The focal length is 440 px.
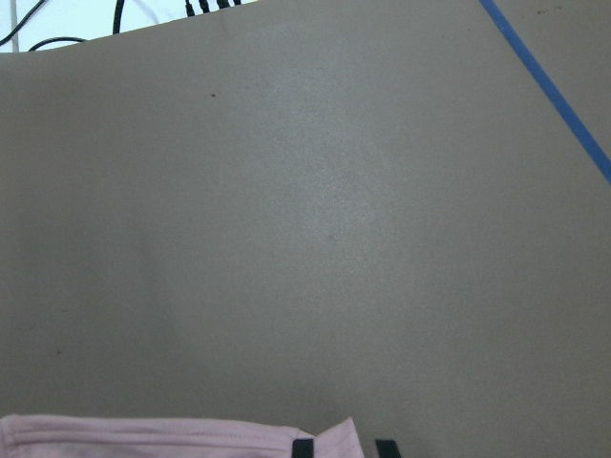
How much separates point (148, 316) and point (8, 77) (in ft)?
0.68

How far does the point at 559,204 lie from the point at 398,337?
127 millimetres

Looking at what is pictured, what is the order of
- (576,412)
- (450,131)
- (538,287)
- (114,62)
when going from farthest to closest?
1. (114,62)
2. (450,131)
3. (538,287)
4. (576,412)

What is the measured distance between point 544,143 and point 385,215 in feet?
0.38

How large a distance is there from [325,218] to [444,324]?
87 mm

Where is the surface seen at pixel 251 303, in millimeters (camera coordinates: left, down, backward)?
(29, 40, -233)

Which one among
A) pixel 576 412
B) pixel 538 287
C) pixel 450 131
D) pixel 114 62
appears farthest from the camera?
pixel 114 62

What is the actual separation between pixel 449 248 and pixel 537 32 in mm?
191

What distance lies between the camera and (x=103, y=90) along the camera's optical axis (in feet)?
0.97

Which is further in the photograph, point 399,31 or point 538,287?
point 399,31

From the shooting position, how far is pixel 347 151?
0.903ft

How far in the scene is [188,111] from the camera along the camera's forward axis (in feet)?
0.95

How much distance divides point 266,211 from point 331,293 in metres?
0.06

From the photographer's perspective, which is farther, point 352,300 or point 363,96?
point 363,96

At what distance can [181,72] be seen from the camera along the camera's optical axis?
0.996ft

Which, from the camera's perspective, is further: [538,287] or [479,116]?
[479,116]

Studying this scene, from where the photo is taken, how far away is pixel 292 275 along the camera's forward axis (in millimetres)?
240

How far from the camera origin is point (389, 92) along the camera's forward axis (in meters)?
0.29

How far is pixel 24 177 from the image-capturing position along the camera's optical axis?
26.7cm

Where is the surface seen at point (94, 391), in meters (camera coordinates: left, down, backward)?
(0.104, 0.080, -0.215)

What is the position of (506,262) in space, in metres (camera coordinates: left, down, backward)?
(-0.110, 0.019, -0.243)

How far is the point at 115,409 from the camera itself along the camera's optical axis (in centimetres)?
21.1

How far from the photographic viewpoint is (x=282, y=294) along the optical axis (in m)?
0.24
